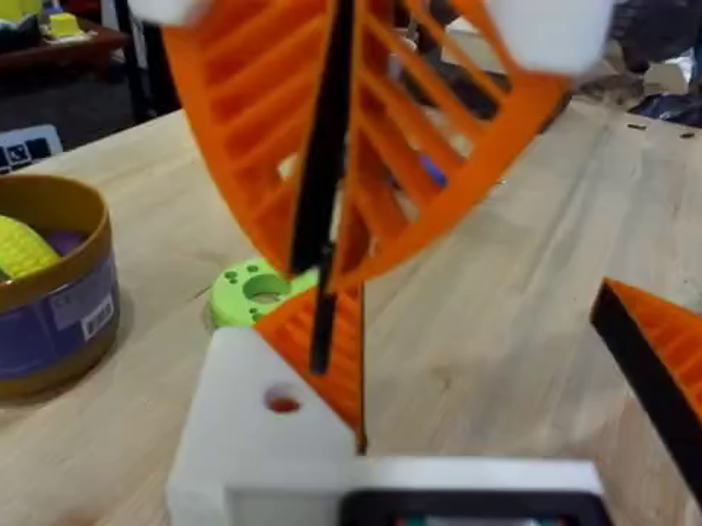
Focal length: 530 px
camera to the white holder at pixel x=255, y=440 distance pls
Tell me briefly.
Looks like 3.8 in.
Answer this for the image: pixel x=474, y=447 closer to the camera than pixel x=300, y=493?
No
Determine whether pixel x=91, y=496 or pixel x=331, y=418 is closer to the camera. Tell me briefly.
Pretty sure it's pixel x=331, y=418.
